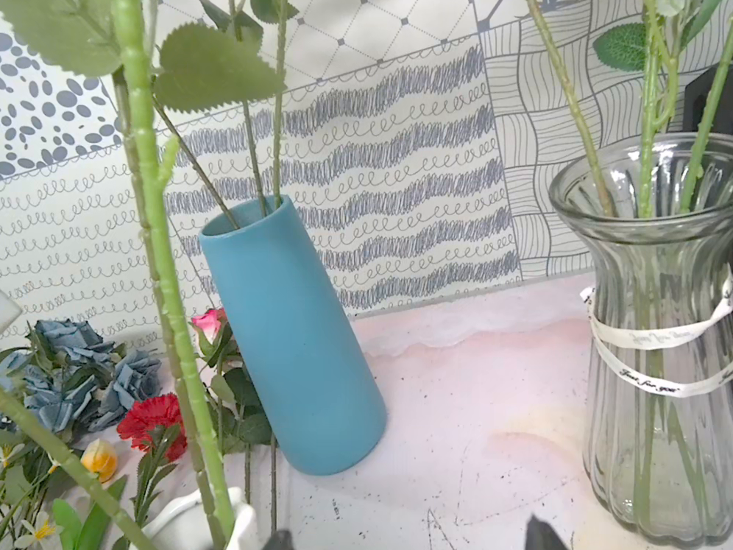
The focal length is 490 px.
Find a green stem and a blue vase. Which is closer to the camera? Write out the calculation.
Green stem: at (143, 113), depth ≈ 13.8 cm
Blue vase: at (290, 325), depth ≈ 36.5 cm
Comparison: 13.8 < 36.5
Closer: green stem
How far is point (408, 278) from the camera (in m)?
0.634
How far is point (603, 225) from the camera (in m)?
0.217
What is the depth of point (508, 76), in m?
0.515
